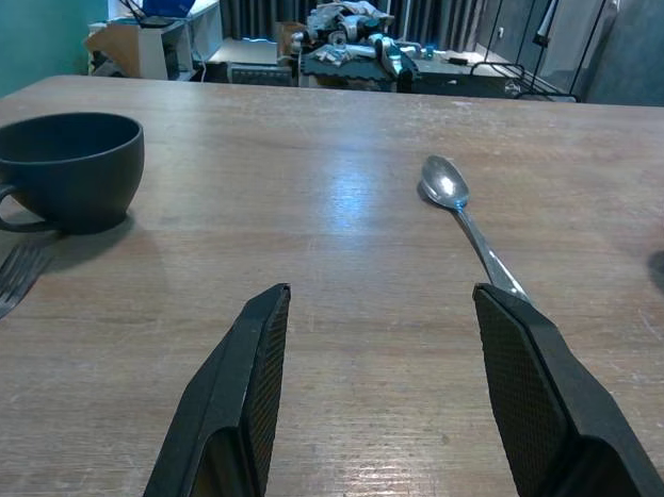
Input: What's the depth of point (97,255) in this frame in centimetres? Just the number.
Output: 26.6
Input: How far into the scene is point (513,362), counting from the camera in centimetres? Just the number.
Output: 8.3
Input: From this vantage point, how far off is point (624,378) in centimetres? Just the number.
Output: 21.3
